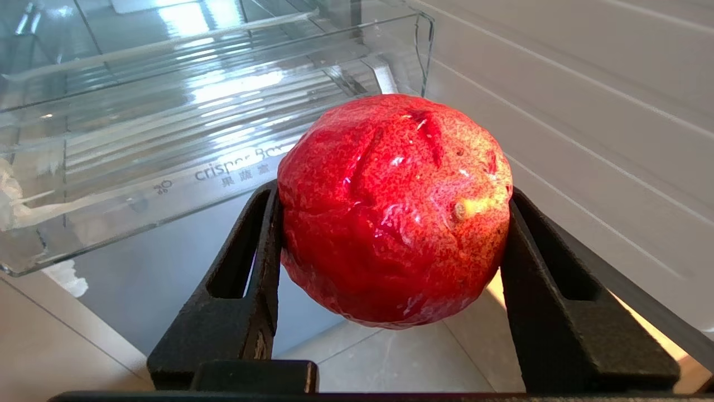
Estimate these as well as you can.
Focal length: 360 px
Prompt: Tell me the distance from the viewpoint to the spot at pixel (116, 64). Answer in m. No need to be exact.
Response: Looks like 0.50m.

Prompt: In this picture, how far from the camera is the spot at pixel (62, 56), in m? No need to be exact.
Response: The depth is 0.48m.

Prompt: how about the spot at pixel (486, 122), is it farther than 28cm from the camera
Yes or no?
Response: Yes

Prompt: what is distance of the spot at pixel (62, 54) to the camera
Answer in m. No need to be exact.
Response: About 0.48m from the camera.

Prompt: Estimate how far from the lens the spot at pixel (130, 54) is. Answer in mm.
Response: Depth: 498mm.

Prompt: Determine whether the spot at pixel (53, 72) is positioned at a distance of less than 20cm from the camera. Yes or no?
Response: No

